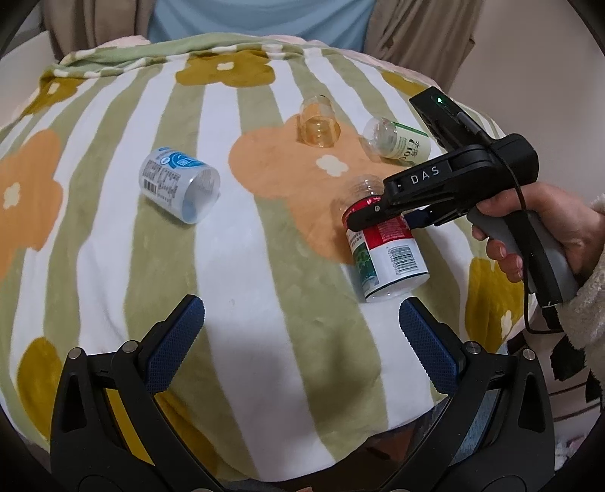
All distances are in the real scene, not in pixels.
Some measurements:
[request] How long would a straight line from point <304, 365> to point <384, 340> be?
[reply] approx. 0.081 m
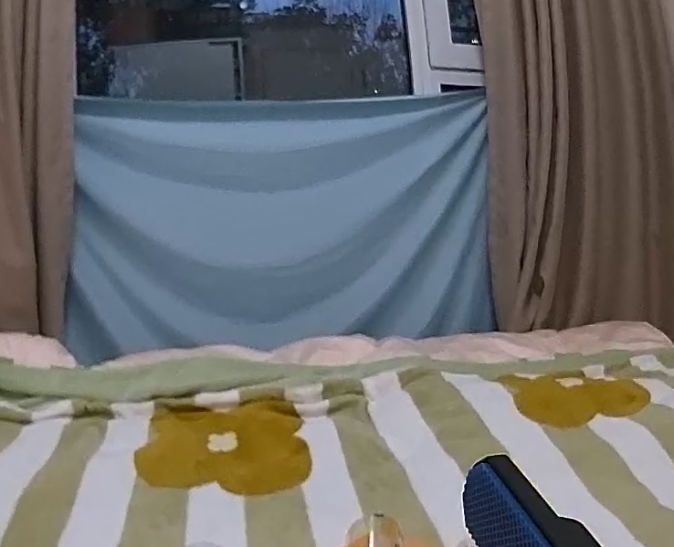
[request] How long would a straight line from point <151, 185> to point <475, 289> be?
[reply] approx. 0.793 m
